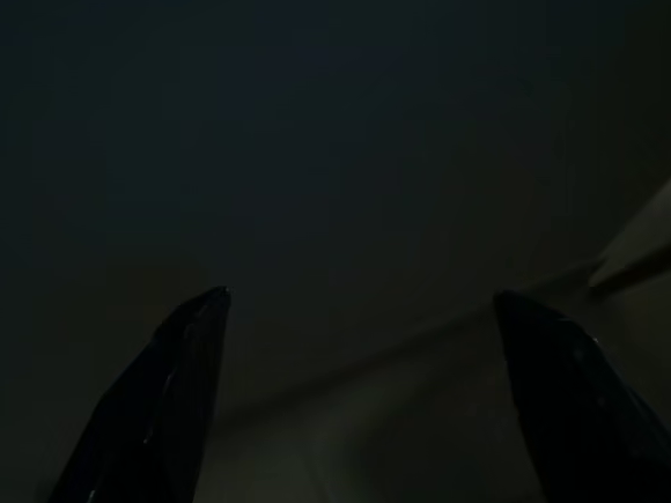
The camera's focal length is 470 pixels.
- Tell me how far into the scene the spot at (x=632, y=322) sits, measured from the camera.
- 817 mm
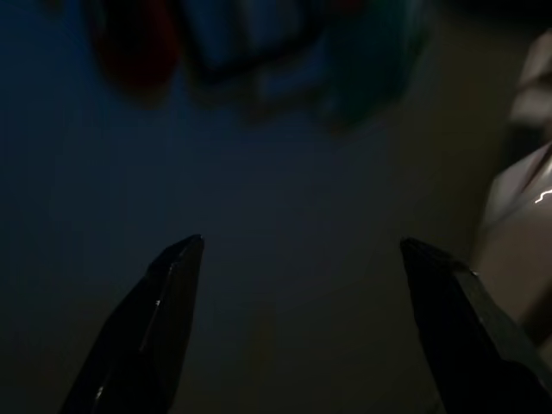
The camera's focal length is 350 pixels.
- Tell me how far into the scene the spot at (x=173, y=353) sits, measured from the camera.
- 81 mm
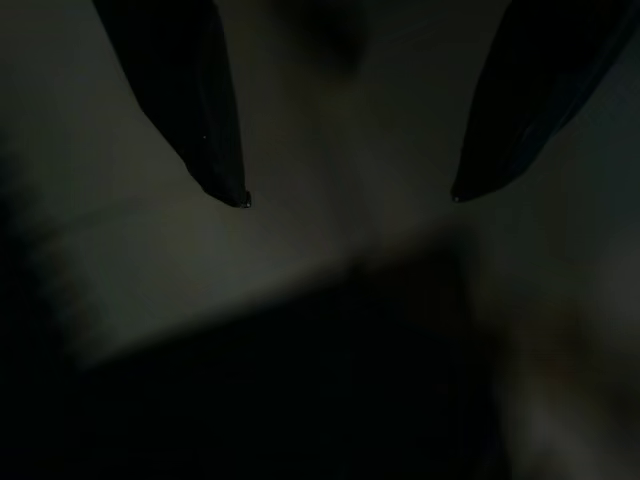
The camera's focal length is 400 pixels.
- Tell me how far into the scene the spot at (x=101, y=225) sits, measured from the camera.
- 845 mm
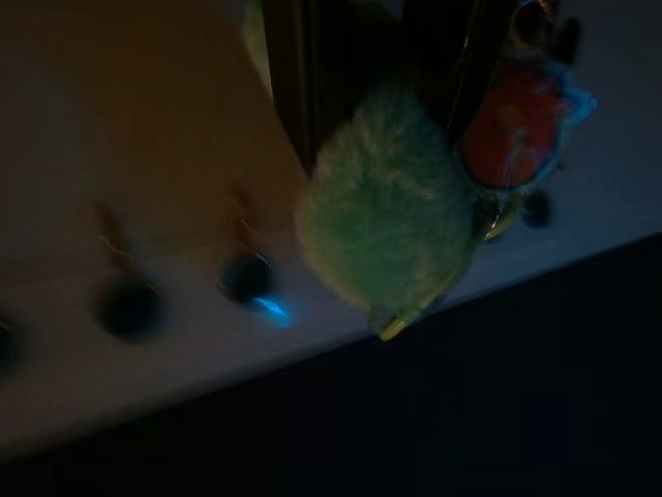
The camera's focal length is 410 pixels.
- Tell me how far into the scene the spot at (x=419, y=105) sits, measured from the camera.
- 71 mm
